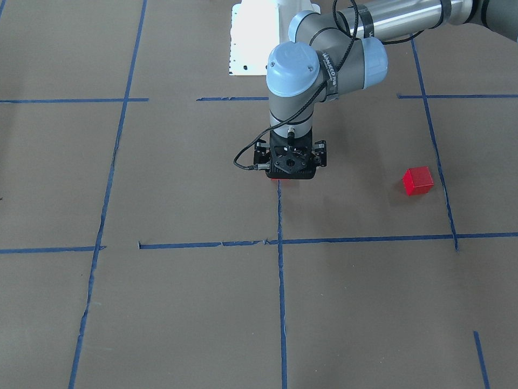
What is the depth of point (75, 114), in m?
0.96
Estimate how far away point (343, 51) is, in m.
0.57
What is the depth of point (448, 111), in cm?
101.1
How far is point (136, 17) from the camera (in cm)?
109.0
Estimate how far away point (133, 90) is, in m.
0.98
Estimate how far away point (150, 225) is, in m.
0.84
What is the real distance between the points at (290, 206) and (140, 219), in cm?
34.1
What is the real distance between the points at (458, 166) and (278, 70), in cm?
59.9
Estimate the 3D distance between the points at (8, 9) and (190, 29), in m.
0.52
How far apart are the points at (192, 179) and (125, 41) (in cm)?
49.6
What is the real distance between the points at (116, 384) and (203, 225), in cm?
34.6
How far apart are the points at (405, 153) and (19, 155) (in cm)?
93.9
